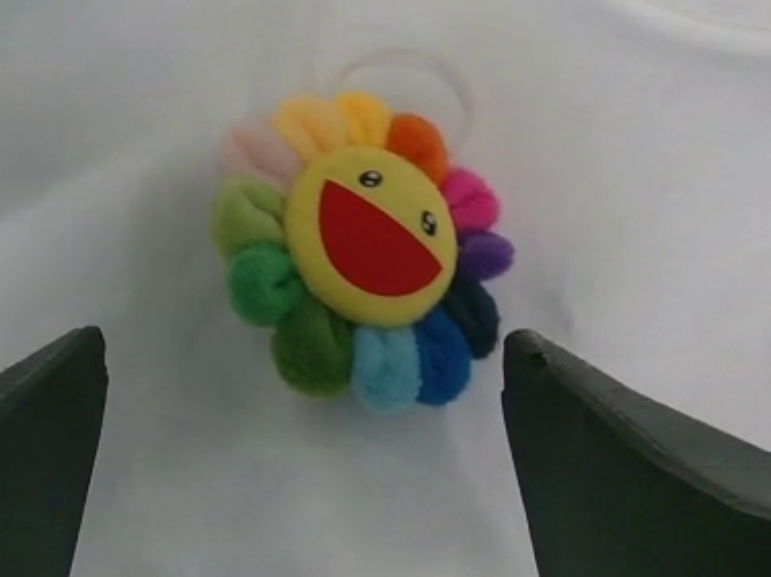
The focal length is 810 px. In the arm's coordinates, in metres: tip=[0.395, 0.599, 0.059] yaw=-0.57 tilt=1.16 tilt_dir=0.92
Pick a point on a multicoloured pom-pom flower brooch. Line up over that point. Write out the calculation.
Multicoloured pom-pom flower brooch: pixel (360, 245)
Where the gripper would land: (293, 348)
Error right in the picture ≈ 0.013 m
Error up in the picture ≈ 0.022 m
Picture right, in the arm's axes = (cos(yaw), sin(yaw)) = (cos(-0.57), sin(-0.57)) = (0.842, -0.540)
Picture up, in the arm's axes = (-sin(yaw), cos(yaw)) = (0.540, 0.842)
Move = error right × picture right + error up × picture up = 0.013 × (0.842, -0.540) + 0.022 × (0.540, 0.842) = (0.023, 0.012) m
New position = tip + move = (0.395, 0.599) + (0.023, 0.012) = (0.418, 0.611) m
Length of the move = √(0.023² + 0.012²) = 0.026 m
Lined up to begin with (within 0.02 m)? 0.026 ≥ 0.02, so no
